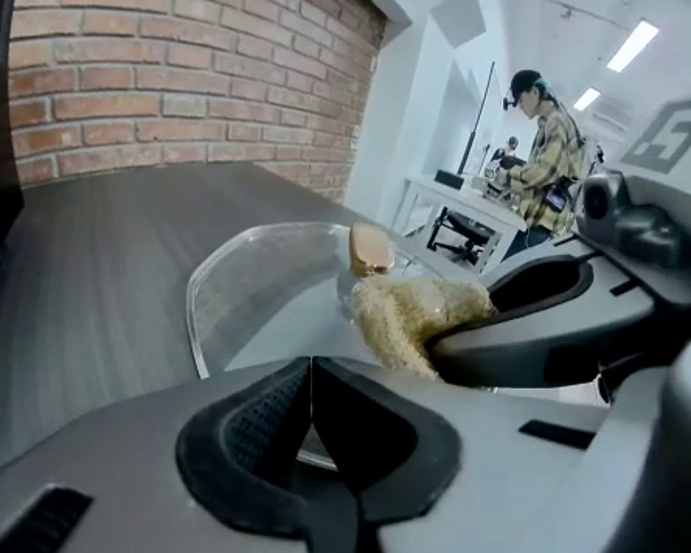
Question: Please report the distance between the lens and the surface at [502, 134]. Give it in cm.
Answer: 345 centimetres

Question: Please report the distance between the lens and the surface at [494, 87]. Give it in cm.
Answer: 152 centimetres

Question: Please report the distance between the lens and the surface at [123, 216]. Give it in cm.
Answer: 24 centimetres

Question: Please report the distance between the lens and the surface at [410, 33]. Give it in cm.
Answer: 66 centimetres

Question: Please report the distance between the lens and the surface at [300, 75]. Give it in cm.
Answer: 58 centimetres

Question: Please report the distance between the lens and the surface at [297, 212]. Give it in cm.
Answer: 40 centimetres

